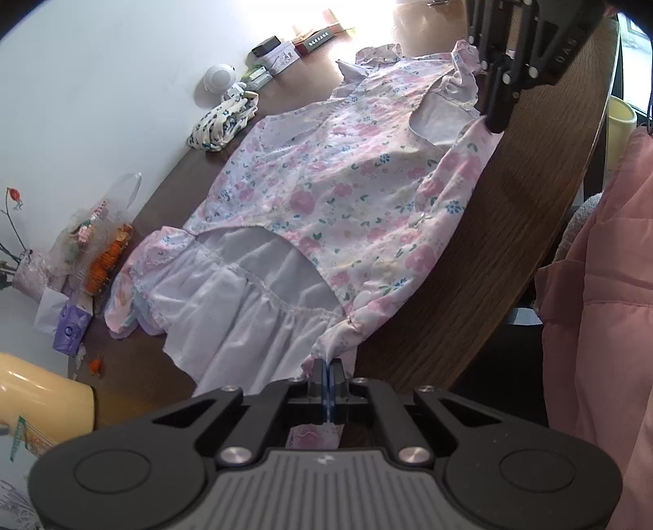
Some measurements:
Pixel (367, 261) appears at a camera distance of 20.8 cm.
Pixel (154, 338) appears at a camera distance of 34.4 cm.
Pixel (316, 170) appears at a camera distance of 28.7 cm.
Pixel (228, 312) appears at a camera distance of 25.4 cm.
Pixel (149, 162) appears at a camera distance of 64.2 cm.
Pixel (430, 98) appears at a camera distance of 27.3 cm.
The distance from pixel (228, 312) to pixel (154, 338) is 16.9 cm.
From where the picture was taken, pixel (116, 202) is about 56.5 cm away.
